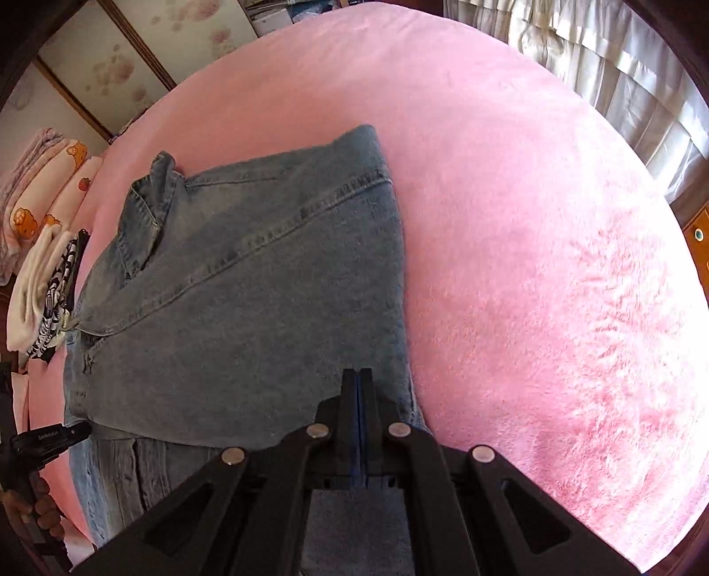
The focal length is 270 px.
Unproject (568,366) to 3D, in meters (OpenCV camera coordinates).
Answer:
(0.122, 0.035, 0.117)

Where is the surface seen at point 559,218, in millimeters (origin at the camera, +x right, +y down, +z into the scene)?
(142, -60, 142)

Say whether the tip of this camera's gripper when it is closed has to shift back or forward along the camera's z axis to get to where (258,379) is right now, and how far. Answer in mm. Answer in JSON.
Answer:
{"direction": "forward", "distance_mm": 29}

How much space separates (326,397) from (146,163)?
64.0 cm

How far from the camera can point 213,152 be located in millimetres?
286

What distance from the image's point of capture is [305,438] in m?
0.073

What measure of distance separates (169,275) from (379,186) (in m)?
0.214

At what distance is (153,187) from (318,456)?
36.8 centimetres

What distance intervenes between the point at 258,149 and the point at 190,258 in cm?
14.1

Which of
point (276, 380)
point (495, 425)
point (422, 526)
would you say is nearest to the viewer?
point (422, 526)

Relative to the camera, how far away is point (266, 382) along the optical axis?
156mm

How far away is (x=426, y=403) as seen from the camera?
134mm

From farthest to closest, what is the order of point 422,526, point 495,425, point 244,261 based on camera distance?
point 244,261 > point 495,425 > point 422,526

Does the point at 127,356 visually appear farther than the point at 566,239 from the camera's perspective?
Yes

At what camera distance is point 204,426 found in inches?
6.15

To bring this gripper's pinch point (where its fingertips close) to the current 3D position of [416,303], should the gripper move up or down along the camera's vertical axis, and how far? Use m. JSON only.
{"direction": "up", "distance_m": 0.037}

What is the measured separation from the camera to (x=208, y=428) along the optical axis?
155 mm

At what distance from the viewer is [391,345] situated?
0.458ft

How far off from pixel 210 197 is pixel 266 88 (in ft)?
0.886

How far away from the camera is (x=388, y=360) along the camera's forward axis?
0.137 metres

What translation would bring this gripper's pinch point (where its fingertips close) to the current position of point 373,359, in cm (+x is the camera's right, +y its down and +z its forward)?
(0.8, -0.8, 1.1)

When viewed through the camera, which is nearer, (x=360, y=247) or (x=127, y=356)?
(x=360, y=247)

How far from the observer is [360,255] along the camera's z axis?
0.164m

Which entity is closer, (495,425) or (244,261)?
(495,425)

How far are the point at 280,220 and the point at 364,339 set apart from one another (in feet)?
0.373

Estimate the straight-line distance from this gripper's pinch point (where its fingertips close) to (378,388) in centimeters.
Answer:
1.3

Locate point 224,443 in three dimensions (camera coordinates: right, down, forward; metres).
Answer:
(-0.087, 0.092, 0.148)
